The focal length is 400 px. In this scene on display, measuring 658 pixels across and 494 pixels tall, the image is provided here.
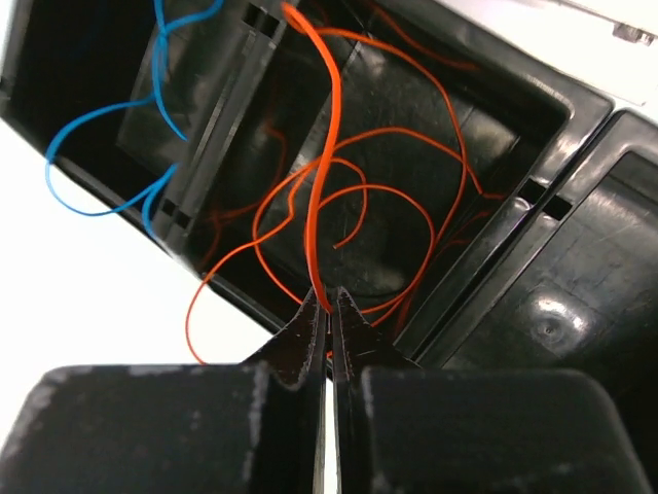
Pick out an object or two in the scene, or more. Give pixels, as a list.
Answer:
- blue cable (94, 214)
- orange-red cable (330, 154)

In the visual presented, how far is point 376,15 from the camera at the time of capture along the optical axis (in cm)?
15.7

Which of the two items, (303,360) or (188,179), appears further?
(188,179)

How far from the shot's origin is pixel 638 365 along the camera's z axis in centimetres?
20.4

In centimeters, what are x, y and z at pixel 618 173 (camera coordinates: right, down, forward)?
(12.0, -3.2, 16.8)

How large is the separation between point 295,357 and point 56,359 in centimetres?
36.7

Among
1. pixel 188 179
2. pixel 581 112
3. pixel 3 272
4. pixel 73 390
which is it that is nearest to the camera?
pixel 73 390

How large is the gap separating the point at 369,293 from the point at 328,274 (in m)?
0.027

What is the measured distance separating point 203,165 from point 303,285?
10.2 cm

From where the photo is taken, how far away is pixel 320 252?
0.244 metres

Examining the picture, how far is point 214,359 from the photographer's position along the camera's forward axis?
0.294m

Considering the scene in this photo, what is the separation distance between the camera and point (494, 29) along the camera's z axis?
209 mm

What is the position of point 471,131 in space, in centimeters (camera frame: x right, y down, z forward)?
(7.0, -6.0, 20.4)

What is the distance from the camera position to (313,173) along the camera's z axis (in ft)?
0.766

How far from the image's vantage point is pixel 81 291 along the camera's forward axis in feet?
1.059

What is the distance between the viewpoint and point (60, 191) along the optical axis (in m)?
0.306

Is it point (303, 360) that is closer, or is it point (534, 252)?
point (303, 360)

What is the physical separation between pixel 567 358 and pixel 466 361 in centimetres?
5.2
